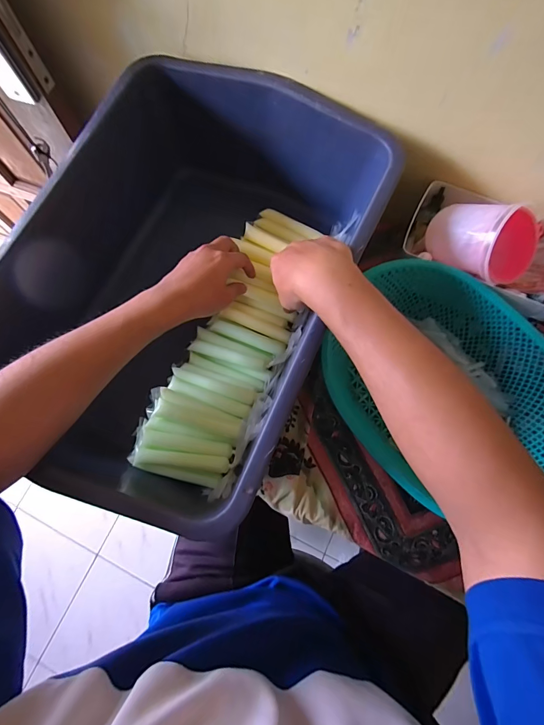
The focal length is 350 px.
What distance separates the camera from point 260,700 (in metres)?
0.235

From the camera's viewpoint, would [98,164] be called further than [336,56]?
Yes

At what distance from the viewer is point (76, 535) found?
45.54 inches

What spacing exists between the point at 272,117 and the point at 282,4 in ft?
0.354

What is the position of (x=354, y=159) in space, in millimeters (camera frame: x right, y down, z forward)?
(103, -254, 452)

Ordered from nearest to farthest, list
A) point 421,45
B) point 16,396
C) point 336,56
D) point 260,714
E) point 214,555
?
point 260,714
point 16,396
point 421,45
point 336,56
point 214,555

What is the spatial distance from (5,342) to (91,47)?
0.467 meters

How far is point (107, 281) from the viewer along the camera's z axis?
0.520 m

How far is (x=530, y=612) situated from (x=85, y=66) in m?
0.832

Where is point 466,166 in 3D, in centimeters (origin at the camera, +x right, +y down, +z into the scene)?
(23.2, -23.4, 43.2)

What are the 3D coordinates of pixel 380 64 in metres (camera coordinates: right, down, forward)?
(0.113, -0.312, 0.380)

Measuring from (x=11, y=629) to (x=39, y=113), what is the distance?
0.652 metres

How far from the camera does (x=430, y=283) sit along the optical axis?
17.51 inches

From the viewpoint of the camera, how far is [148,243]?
0.556 metres

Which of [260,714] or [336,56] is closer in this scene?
[260,714]

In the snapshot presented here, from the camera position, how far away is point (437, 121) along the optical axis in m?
0.405

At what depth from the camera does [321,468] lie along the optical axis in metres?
0.455

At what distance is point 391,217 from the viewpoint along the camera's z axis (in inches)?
19.77

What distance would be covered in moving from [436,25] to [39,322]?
1.752 feet

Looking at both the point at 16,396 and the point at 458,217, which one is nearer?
the point at 16,396

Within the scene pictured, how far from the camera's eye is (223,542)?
524 millimetres

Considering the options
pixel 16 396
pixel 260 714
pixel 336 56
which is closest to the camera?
pixel 260 714

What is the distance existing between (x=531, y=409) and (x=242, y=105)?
20.90 inches
